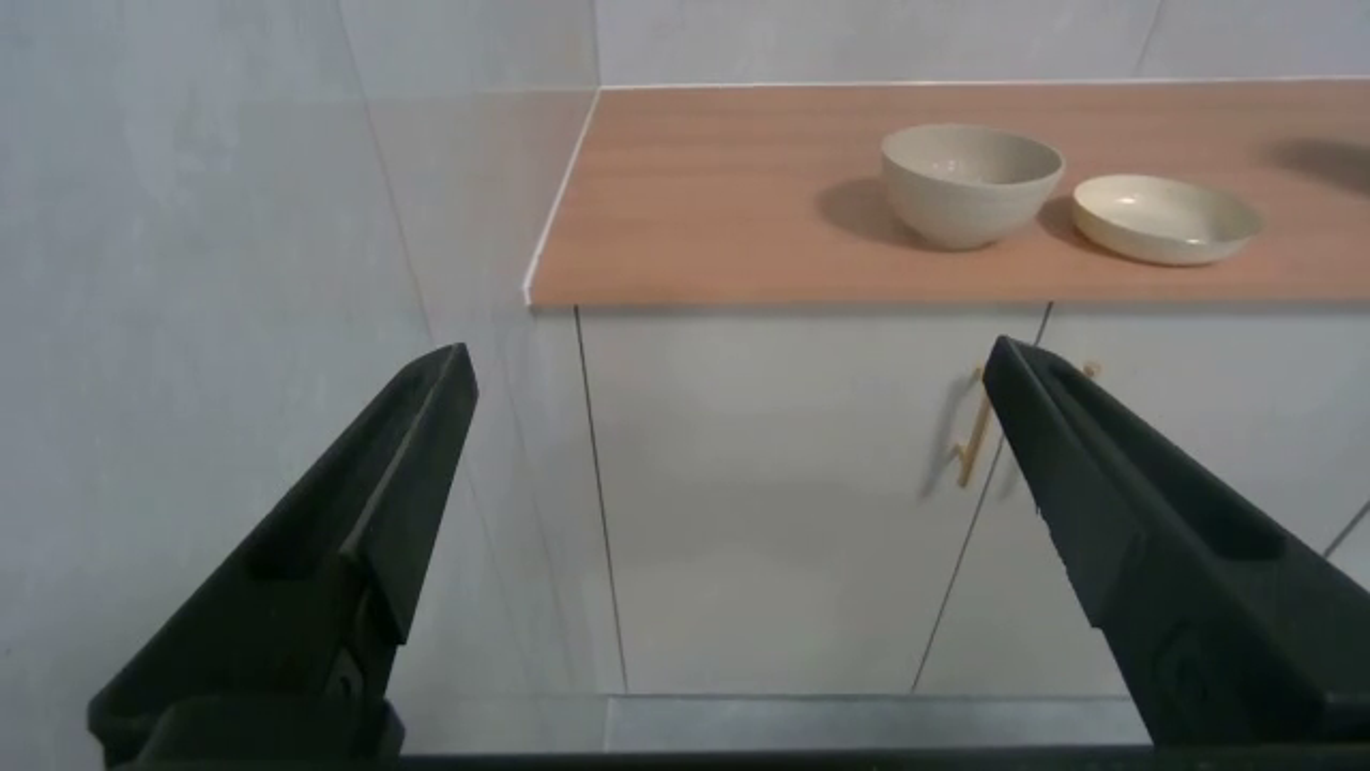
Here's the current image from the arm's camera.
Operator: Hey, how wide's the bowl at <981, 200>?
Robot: Somewhere near 12.4 cm.
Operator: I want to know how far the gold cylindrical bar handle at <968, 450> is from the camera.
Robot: It's 66.0 cm away.
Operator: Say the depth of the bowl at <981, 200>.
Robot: Roughly 52.8 cm from the viewpoint.
